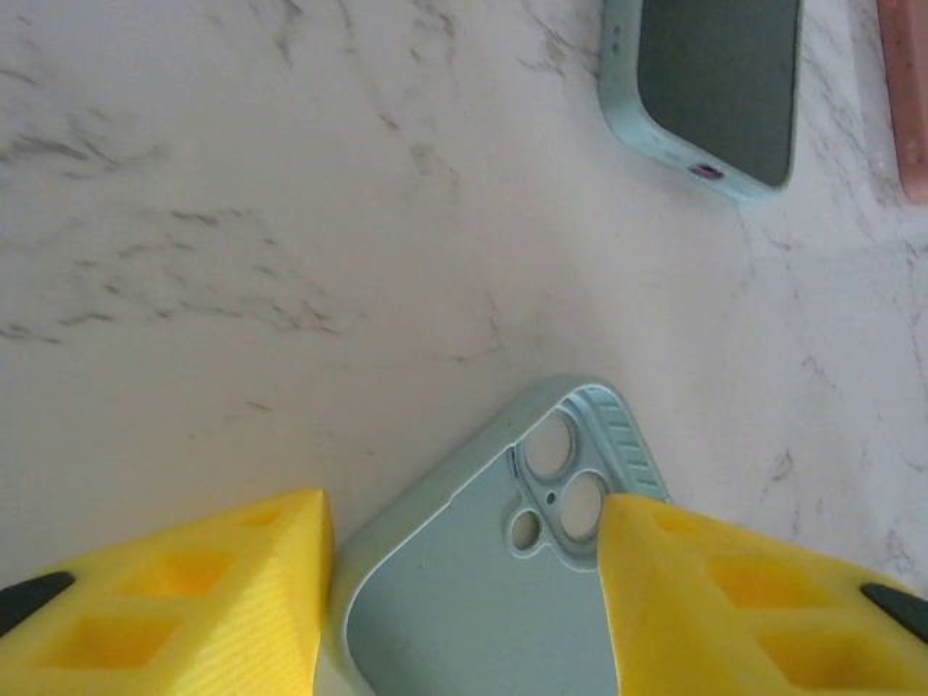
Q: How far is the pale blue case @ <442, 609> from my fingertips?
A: 0.9in
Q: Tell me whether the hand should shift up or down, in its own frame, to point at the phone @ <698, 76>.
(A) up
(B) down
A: A
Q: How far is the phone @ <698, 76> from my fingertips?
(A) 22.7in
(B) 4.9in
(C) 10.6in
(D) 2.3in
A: B
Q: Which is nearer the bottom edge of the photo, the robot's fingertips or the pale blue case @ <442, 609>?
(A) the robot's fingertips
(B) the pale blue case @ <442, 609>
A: B
